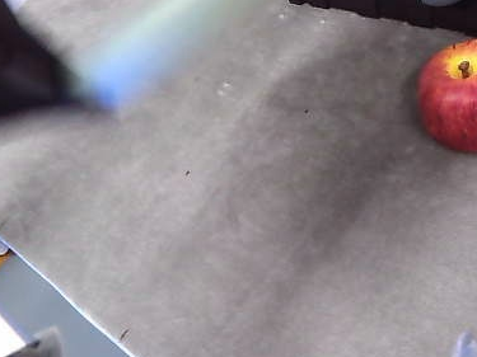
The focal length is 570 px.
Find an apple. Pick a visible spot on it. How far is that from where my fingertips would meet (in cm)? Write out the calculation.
Where the fingertips would meet: pixel (262, 350), depth ~ 13.4 cm
Apple: pixel (472, 89), depth ~ 37.2 cm
Forward = object depth - fingertip depth = 37.2 - 13.4 = 23.8 cm
Right of the fingertips ~ 13.5 cm
Down from the fingertips ~ -12.3 cm
Straight-line distance = sqrt(forward**2 + right**2 + down**2) = sqrt(23.8**2 + 13.5**2 + (-12.3)**2) = 30.0 cm
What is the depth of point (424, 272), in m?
0.387
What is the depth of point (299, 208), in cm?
45.3
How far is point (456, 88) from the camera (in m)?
0.377
